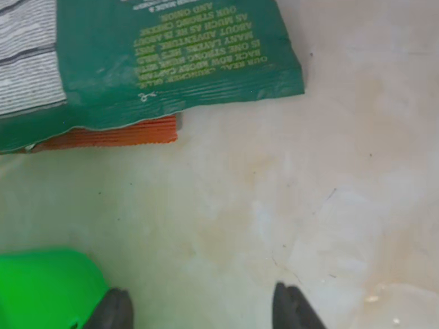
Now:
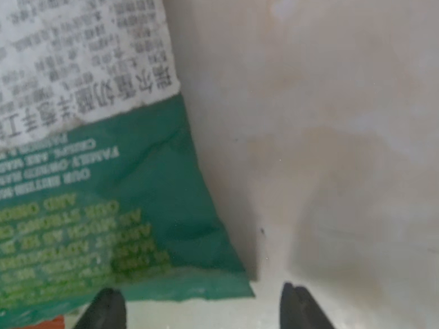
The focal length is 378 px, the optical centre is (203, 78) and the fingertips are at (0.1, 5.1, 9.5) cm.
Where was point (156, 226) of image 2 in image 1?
[255, 26]
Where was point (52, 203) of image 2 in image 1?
[198, 9]
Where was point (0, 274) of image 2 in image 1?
[160, 52]
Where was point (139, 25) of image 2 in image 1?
out of view
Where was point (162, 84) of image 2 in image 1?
out of view
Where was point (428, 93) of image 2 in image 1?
out of view
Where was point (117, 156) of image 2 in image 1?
out of view
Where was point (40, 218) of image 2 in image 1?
[190, 17]
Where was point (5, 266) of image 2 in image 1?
[165, 47]
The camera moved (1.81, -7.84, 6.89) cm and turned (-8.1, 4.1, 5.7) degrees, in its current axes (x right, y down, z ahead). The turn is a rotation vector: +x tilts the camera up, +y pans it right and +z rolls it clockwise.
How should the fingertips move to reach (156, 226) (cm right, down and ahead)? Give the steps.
In image 1: (255, 26)
Lens distortion: small
Without the rotation = (255, 26) rotated by (8.1, -4.1, -5.7) degrees = (221, -33)
Shift in y = -33 - 226 = -259 px
Pixels from centre = -33 - 78 = -111 px
Depth = (focal length * move down - pixels from centre * move ahead) / shift = (378 * (-7.84) - (-111) * 6.89) / (-259) = (-2963.52 - (-764.79)) / (-259) = -2198.73 / (-259) = 8.5 cm
Right of the camera: about -1.1 cm
Down from the camera: about 3.1 cm
From the fingertips = (right, down, depth) - fingertips = (-1.1, 3.1, 8.5) - (0.1, 5.1, 9.5) = (-1.2, -2.0, -1.0) cm
Would closing now pinch that exact spot? no
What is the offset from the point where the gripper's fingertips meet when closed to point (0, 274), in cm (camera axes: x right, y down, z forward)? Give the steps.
In image 1: (160, 52)
Lens distortion: small
Without the rotation = (160, 52) rotated by (8.1, -4.1, -5.7) degrees = (126, 3)
Shift in y = 3 - 274 = -271 px
Pixels from centre = 3 - 78 = -75 px
Depth = (focal length * move down - pixels from centre * move ahead) / shift = (378 * (-7.84) - (-75) * 6.89) / (-271) = (-2963.52 - (-516.75)) / (-271) = -2446.77 / (-271) = 9.0 cm
Right of the camera: about -4.8 cm
Down from the camera: about 4.3 cm
From the fingertips = (right, down, depth) - fingertips = (-4.8, 4.3, 9.0) - (0.1, 5.1, 9.5) = (-4.9, -0.8, -0.5) cm
Would closing now pinch that exact spot? maybe
